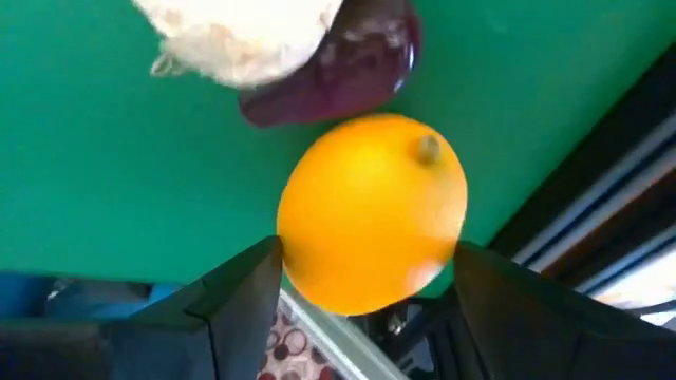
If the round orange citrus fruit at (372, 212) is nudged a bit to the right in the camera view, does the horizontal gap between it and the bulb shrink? no
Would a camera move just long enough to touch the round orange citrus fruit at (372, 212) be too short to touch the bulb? no
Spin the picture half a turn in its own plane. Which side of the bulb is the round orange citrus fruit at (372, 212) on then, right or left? left
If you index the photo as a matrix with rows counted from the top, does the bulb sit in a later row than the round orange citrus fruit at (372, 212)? no
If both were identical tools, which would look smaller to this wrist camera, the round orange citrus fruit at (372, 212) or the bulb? the round orange citrus fruit
